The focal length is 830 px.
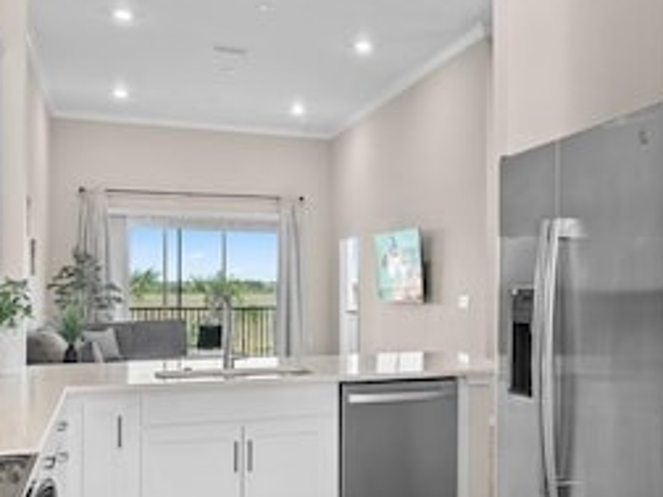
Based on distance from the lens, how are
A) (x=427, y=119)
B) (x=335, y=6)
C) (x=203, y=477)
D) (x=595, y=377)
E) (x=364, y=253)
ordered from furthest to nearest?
(x=364, y=253), (x=427, y=119), (x=335, y=6), (x=203, y=477), (x=595, y=377)

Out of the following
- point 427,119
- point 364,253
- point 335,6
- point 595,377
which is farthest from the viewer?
point 364,253

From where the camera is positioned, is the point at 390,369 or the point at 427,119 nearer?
the point at 390,369

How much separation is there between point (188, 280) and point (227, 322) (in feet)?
19.4

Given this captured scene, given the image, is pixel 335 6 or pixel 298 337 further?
pixel 298 337

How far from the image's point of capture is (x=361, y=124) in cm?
872

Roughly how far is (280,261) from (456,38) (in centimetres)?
427

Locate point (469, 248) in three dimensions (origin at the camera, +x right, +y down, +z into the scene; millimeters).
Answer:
(1010, 2, 5913)

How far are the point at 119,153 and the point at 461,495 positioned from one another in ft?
21.3

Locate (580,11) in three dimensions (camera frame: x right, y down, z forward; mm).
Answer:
(851, -803, 2777)

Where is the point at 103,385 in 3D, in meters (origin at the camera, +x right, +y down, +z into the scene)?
(-0.94, 0.58, 3.64)

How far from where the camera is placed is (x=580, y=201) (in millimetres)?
2212

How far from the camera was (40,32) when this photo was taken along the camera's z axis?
6.54m

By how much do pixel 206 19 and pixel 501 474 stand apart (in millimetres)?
4387

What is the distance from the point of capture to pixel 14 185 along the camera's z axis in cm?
399

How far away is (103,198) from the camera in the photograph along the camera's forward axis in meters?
9.34

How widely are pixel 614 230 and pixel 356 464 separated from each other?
223cm

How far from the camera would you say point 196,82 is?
25.7 ft

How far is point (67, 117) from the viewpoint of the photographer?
9.32 metres

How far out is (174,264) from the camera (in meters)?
9.81

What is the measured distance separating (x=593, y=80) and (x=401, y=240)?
14.1ft

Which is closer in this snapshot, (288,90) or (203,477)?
(203,477)

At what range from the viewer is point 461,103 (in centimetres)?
620
